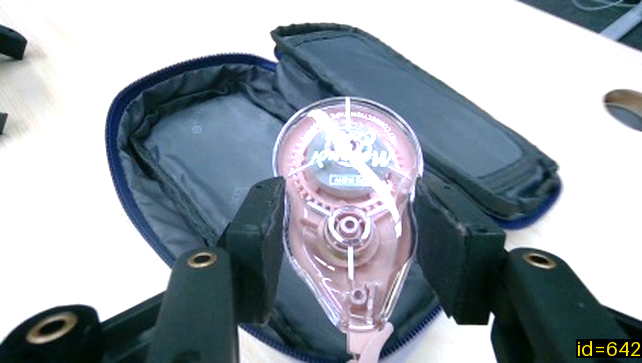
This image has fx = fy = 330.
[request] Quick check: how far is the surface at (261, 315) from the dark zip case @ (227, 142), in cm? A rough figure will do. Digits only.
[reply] 17
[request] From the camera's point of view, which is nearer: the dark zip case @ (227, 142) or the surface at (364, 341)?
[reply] surface at (364, 341)
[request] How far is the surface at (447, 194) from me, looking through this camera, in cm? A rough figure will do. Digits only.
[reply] 8
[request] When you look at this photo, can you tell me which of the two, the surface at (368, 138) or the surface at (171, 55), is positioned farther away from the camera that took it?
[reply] surface at (171, 55)
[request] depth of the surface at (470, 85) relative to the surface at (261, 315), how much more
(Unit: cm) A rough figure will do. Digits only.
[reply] 21
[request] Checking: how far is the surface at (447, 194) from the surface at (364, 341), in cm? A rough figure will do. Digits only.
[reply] 4
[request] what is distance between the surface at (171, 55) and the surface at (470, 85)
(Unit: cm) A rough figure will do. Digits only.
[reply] 27
